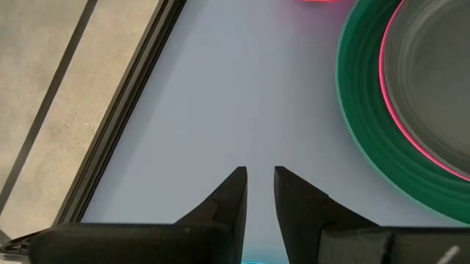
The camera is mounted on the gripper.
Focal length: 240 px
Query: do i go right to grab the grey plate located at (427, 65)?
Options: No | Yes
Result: Yes
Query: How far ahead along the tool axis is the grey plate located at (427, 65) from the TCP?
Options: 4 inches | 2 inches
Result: 4 inches
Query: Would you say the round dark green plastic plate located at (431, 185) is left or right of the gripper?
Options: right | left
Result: right
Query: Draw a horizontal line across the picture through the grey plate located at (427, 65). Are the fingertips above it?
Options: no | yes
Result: no
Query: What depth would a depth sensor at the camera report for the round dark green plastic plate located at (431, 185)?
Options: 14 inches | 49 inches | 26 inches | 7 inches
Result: 7 inches
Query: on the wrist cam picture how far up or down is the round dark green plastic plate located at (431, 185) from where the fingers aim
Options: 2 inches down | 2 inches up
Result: 2 inches down
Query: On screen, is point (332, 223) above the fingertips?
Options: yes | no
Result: no
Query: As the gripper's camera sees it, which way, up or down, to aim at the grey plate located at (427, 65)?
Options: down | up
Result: up
